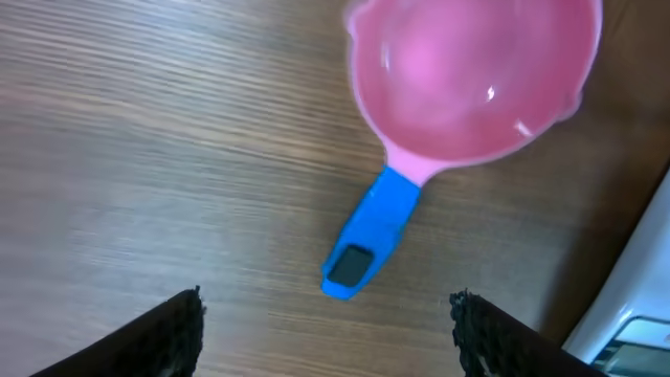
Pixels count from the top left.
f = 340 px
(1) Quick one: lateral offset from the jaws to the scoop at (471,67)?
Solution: Close to 5.6 cm to the right.
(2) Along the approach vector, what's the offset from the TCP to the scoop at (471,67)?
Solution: I'd say 7.6 cm.
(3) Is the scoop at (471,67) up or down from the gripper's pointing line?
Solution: You'd move up.
